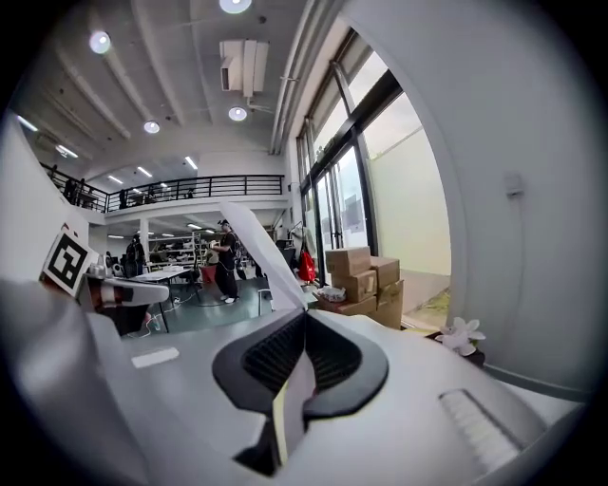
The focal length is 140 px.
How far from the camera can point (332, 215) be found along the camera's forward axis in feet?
7.80

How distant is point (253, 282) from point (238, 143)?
4.87 meters

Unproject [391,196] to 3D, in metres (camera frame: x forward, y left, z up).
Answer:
(1.279, -0.856, 0.424)

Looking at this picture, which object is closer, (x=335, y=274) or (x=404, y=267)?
(x=335, y=274)

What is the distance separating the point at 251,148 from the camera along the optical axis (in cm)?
452.4

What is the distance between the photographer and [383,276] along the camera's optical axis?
3.132ft

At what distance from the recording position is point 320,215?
9.678 feet

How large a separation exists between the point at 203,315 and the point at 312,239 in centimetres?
251.5

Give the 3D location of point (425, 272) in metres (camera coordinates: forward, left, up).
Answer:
(0.976, -0.989, -0.281)

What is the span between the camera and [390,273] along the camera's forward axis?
984mm

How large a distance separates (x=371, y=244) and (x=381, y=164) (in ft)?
2.93

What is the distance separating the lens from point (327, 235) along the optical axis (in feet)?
8.89

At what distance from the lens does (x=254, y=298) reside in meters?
2.76

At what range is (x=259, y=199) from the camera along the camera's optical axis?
4527mm

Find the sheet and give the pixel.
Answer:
(262,251)

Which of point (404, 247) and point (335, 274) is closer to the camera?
point (335, 274)

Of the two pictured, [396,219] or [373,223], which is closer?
[396,219]

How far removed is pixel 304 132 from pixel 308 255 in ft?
11.86
